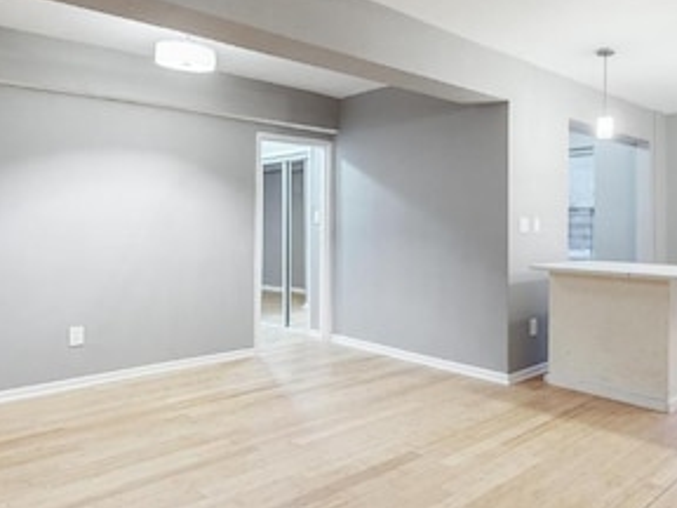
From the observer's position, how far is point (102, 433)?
380 centimetres

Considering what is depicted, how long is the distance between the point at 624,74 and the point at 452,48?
1.83m

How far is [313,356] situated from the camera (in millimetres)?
5534

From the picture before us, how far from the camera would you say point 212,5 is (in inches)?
106

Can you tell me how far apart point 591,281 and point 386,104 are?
8.44 feet

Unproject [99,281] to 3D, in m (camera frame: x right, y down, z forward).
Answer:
(-1.75, 0.19, 4.85)

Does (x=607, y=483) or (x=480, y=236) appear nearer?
(x=607, y=483)

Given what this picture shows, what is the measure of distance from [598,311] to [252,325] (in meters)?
3.13

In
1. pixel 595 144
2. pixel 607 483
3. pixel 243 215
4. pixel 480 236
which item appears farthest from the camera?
pixel 595 144

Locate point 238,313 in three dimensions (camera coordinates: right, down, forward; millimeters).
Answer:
(-832, 529, 5536)

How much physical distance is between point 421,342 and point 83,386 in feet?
8.67

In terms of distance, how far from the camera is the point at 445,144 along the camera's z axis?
15.9 feet

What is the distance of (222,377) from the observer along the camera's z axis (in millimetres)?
4934

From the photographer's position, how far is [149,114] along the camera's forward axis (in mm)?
5000

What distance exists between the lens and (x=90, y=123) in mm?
4755

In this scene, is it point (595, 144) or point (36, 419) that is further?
point (595, 144)

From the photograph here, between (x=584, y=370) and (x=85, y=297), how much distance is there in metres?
3.79

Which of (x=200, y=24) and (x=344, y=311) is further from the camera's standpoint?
(x=344, y=311)

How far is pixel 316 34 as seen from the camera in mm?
3013

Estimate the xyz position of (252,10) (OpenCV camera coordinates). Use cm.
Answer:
(-38, -117, 280)

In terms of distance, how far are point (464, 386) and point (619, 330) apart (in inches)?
49.2

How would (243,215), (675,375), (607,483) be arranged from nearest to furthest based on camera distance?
(607,483), (675,375), (243,215)

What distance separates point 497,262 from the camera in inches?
174
